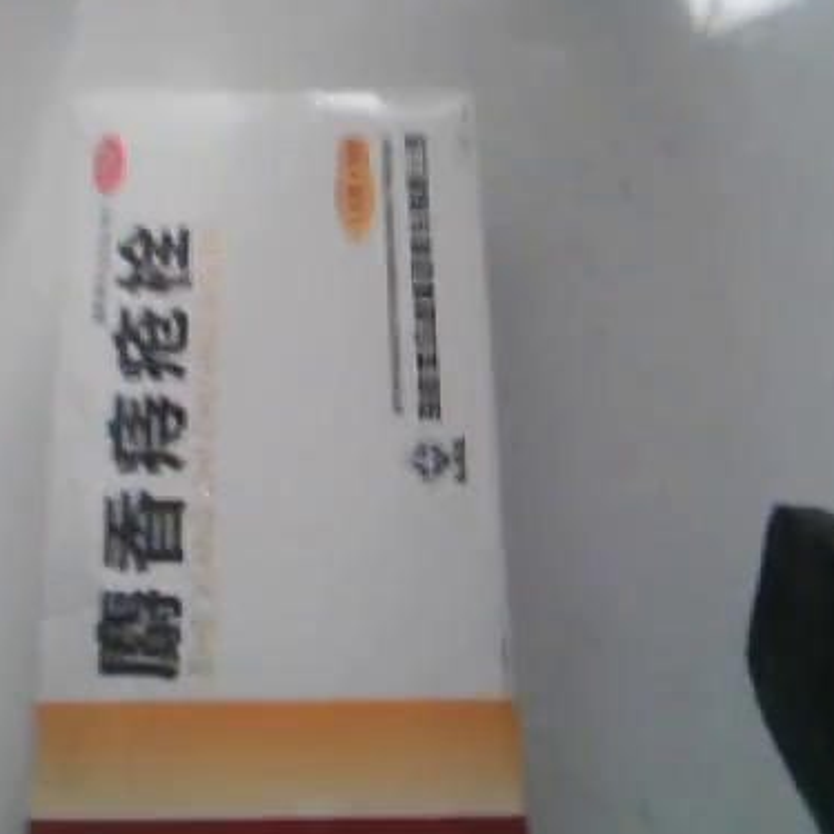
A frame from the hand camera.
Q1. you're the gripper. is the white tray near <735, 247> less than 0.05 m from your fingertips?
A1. No

